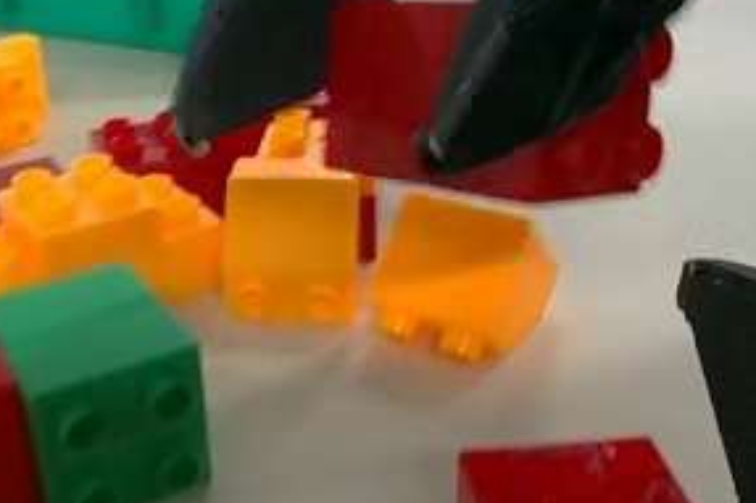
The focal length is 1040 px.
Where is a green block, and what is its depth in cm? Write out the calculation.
Position in the image: (106, 364)
Endpoints: (29, 416), (200, 360)
Size in the image = √((200 - 29)² + (416 - 360)²) = 180 px
True size ≈ 3.0 cm
Distance from the camera = focal length · true size / size in the image = 1040 · 3.0 / 180 = 17.3 cm
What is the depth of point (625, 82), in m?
0.162
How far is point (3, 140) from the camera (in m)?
0.347
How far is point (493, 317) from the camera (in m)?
0.215
